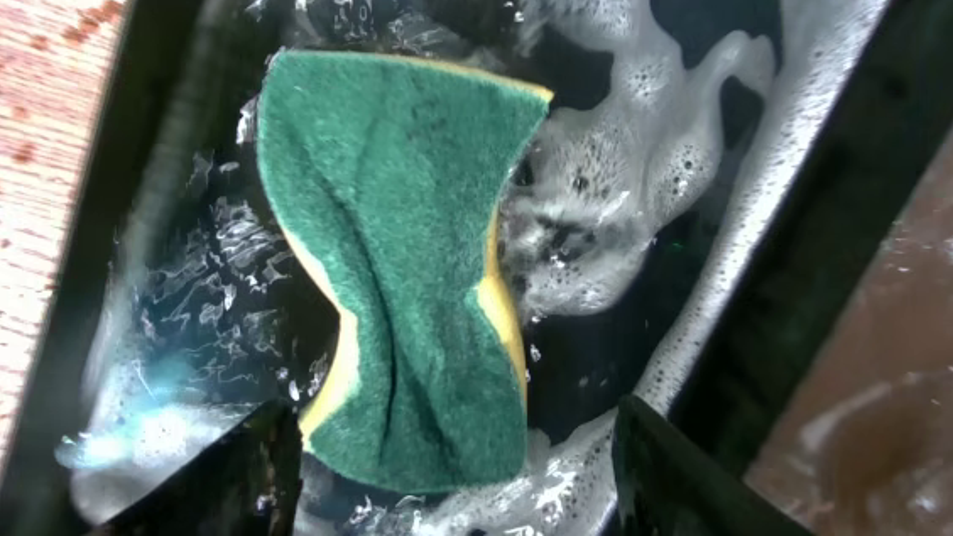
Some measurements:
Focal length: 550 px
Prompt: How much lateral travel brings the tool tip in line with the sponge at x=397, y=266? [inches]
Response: left 0.5

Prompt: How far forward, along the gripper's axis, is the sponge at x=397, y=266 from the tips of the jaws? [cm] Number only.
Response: 4.6

